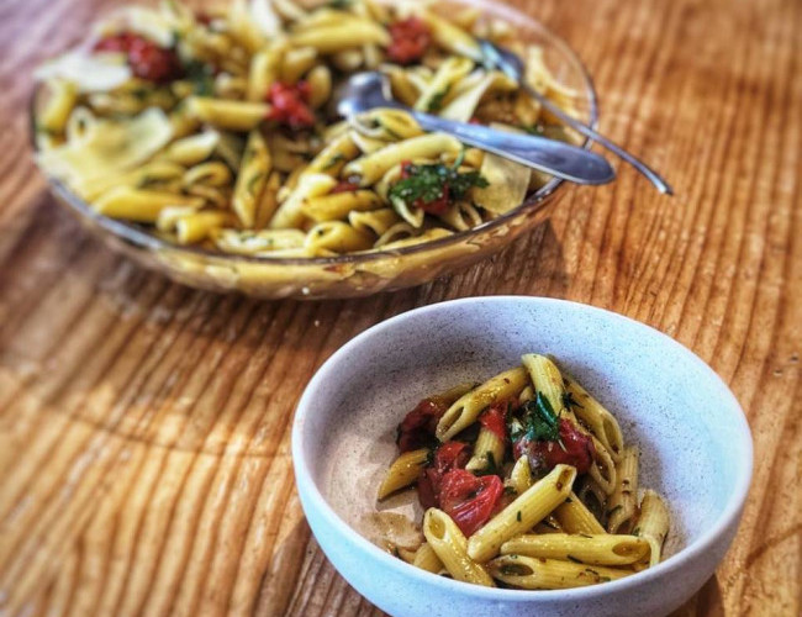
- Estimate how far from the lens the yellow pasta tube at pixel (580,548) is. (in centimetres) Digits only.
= 54.4
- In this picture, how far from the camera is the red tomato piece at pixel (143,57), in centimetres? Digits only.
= 85.1
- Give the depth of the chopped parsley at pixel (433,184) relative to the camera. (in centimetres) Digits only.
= 69.0
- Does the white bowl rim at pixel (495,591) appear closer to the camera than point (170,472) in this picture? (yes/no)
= yes
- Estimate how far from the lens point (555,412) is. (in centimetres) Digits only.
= 58.0
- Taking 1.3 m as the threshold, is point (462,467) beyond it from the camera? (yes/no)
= no
